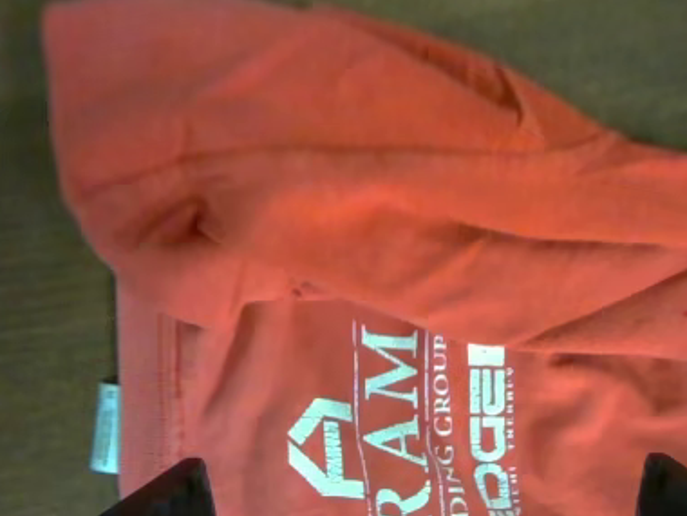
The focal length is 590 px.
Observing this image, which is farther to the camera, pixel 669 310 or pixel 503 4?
pixel 503 4

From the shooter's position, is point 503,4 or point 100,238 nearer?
point 100,238

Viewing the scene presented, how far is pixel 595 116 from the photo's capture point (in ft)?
0.786

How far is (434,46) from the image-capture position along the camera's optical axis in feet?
0.793

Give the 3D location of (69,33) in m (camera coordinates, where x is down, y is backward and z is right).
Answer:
(-0.083, -0.238, -0.101)

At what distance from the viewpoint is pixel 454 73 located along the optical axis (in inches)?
9.43

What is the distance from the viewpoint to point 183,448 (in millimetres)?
240

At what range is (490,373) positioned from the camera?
22.9 cm

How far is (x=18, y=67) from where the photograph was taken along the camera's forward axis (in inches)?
10.51

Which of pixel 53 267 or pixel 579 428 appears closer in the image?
pixel 579 428

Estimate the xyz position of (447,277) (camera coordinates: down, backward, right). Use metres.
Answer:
(0.008, -0.227, 0.041)

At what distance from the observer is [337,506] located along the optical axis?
0.232m

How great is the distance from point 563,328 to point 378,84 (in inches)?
4.76

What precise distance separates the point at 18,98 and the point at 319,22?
0.131 m

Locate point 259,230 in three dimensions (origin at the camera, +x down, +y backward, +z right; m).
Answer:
(-0.010, -0.219, -0.029)

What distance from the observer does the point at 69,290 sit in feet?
0.831

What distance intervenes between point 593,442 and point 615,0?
0.189m

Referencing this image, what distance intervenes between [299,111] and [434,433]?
5.32 inches

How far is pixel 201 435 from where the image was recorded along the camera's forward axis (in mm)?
240

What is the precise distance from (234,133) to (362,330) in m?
0.089

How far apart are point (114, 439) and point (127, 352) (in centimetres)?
3.5
